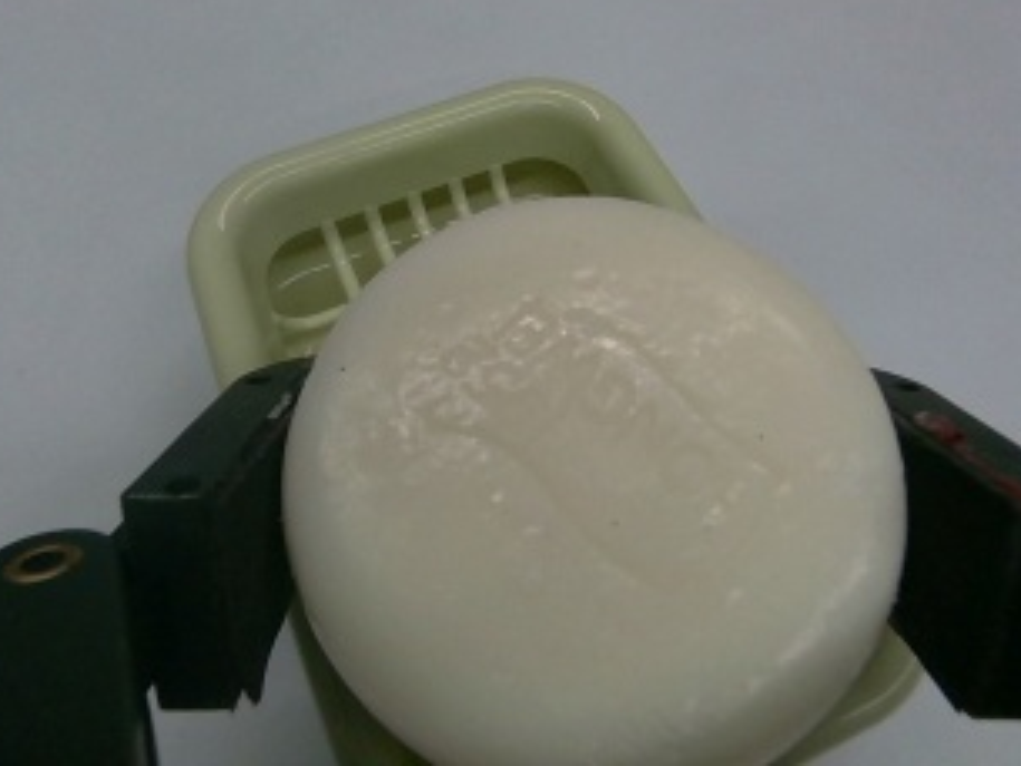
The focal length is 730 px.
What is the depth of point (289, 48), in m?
0.186
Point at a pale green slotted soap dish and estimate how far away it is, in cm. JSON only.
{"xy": [329, 205], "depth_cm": 13.5}
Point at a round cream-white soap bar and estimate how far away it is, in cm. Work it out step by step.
Location: (594, 469)
Opposite edges: (286, 481), (898, 481)
Apparent size = 898 - 286 = 612 px
Physical size: about 6.0 cm
Distance = focal length * physical size / apparent size = 730 * 6.0 / 612 = 7.2 cm
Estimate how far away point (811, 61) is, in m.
0.187
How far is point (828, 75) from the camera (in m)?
0.185
